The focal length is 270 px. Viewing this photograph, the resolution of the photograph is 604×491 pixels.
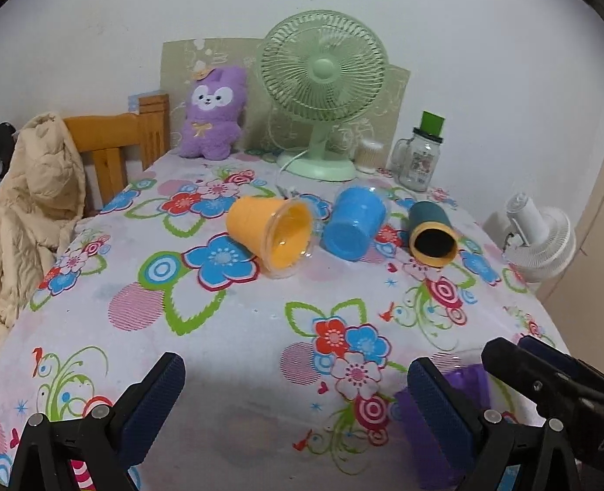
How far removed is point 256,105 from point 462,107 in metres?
0.549

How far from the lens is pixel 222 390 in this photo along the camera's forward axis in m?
0.161

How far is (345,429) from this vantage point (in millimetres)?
149

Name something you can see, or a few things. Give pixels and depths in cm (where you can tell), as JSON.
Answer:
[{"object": "glass jar", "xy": [420, 159]}, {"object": "purple plush toy", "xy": [213, 113], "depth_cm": 48.8}, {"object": "dark teal cup", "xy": [431, 233]}, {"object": "blue cup", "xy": [353, 224], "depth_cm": 27.8}, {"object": "beige jacket", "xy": [16, 218]}, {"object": "orange cup", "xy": [272, 235]}]

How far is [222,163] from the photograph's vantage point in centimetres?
52.1

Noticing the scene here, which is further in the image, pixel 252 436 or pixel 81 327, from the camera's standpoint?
pixel 81 327

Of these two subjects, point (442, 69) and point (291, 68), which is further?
point (442, 69)

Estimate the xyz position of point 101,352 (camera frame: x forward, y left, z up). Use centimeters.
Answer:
(15.8, 16.1, -8.1)

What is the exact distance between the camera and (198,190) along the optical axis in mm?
405

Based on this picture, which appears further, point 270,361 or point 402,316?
point 402,316

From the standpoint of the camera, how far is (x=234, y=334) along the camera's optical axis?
0.202 m

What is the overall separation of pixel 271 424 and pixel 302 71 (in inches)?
17.79

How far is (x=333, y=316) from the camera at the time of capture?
0.234m

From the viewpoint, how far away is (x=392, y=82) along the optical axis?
55.2 centimetres

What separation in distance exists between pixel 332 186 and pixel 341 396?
39.0 centimetres

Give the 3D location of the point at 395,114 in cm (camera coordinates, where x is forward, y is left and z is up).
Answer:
(60.1, -23.7, 34.1)

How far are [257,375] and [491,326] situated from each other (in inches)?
10.65

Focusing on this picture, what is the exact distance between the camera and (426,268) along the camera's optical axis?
319 mm
